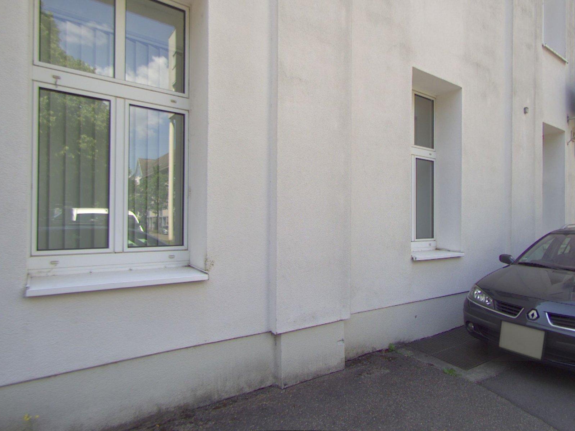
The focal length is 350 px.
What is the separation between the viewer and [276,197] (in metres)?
3.08

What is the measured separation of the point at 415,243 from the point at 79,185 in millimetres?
4167

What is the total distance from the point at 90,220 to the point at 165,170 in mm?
827

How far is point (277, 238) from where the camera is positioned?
309cm

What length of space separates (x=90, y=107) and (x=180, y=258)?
5.00ft

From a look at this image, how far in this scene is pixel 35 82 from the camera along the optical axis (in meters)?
2.53

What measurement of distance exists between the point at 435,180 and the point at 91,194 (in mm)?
4452

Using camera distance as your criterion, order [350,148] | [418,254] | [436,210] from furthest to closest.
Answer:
[436,210]
[418,254]
[350,148]

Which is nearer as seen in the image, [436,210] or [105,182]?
[105,182]

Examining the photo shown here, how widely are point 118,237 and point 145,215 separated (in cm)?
70

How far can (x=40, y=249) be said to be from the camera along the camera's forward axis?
292cm

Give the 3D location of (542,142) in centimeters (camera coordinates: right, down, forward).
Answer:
(549, -150, 746)

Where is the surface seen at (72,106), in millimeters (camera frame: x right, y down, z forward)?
(-1851, -903, 3109)

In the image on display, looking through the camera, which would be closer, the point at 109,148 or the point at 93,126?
the point at 109,148

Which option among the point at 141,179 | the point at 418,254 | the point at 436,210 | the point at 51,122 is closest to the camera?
the point at 51,122

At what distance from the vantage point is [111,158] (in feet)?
9.23

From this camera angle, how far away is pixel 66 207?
3.06m

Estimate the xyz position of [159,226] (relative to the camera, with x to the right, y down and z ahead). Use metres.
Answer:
(-1.28, 0.11, 3.56)

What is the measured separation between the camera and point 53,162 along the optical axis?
2.98m

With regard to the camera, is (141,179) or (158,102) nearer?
(158,102)

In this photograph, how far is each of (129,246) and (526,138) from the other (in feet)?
21.2

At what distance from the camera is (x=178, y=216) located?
3133mm

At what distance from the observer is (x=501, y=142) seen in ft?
18.7
